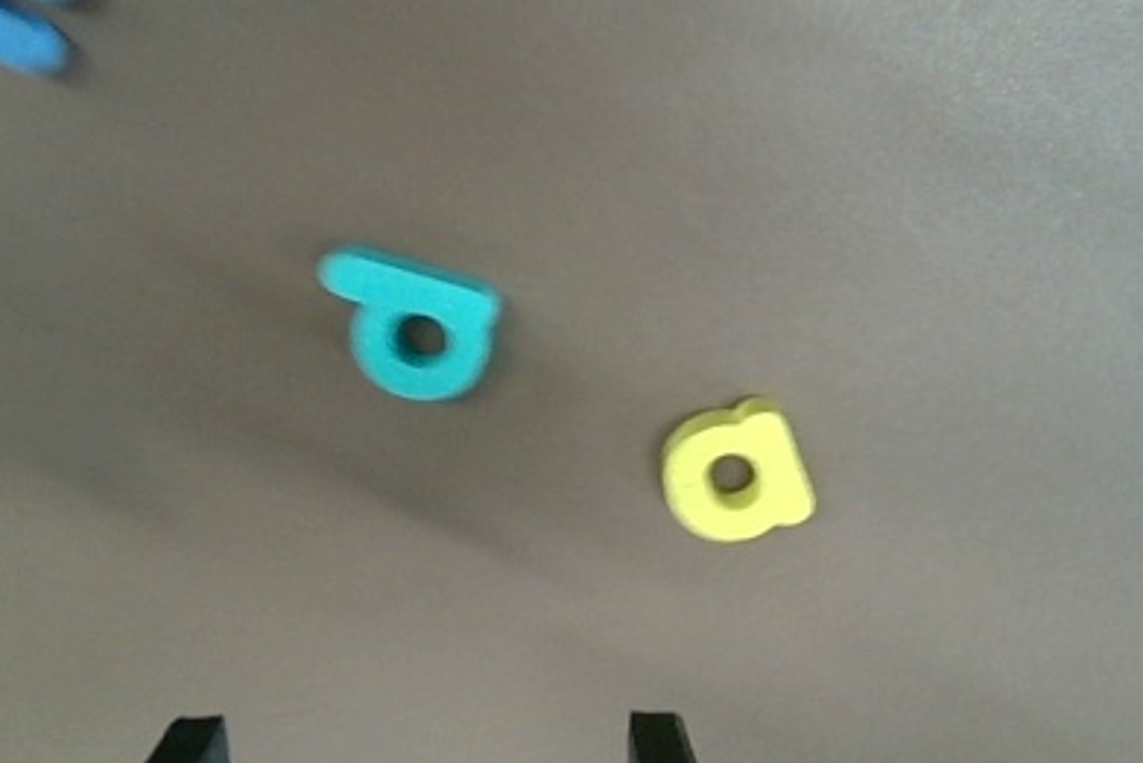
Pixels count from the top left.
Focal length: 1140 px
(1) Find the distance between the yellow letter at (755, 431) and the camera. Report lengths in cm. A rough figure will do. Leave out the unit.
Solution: 21
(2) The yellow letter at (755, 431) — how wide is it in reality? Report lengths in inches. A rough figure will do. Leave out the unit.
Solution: 1
